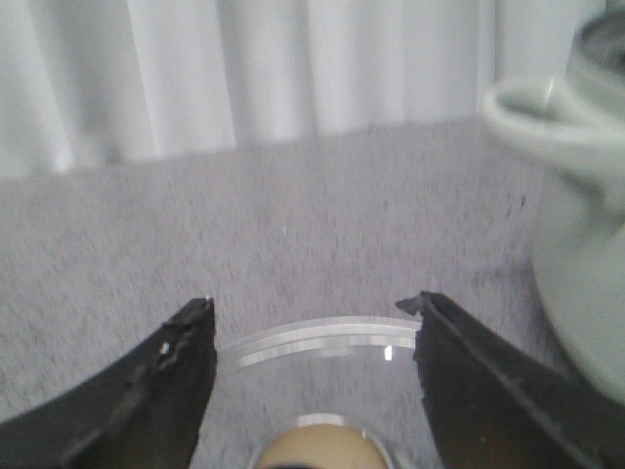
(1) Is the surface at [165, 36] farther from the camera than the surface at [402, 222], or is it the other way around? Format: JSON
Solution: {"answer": "surface at [165, 36]"}
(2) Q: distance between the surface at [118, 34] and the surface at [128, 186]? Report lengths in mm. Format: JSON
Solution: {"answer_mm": 160}
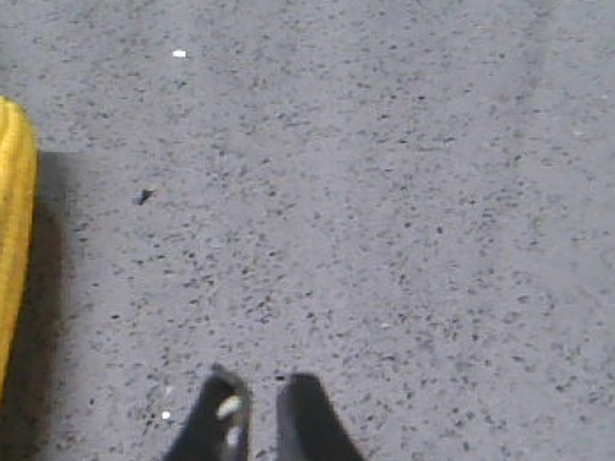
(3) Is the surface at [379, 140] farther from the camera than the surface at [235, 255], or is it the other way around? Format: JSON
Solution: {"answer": "surface at [379, 140]"}
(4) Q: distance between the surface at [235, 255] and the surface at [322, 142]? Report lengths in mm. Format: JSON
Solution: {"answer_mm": 72}
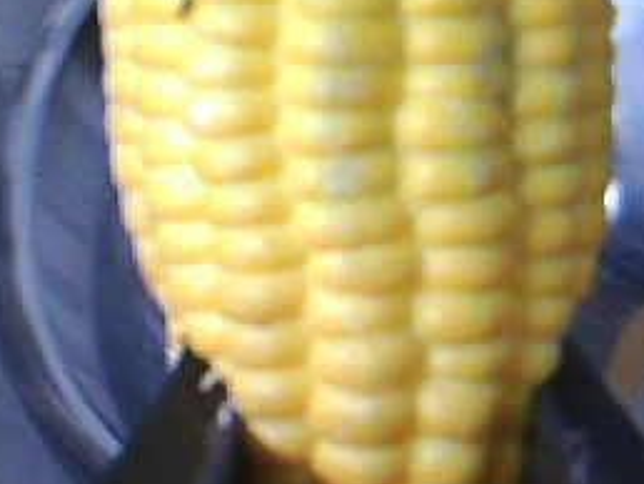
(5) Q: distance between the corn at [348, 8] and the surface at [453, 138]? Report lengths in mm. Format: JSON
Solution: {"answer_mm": 12}
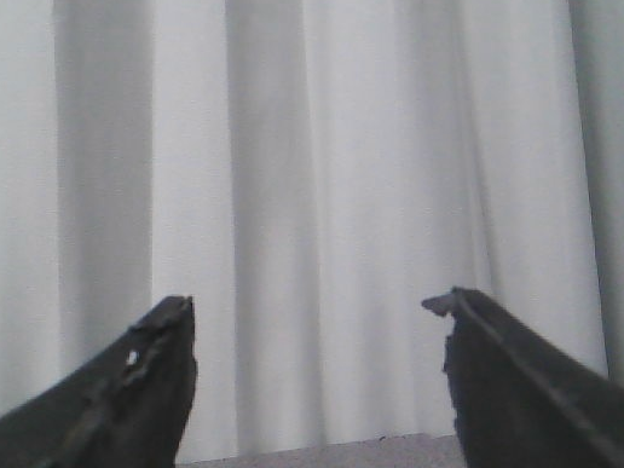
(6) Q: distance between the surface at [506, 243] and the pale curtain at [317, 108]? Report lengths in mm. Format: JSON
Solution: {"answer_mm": 260}
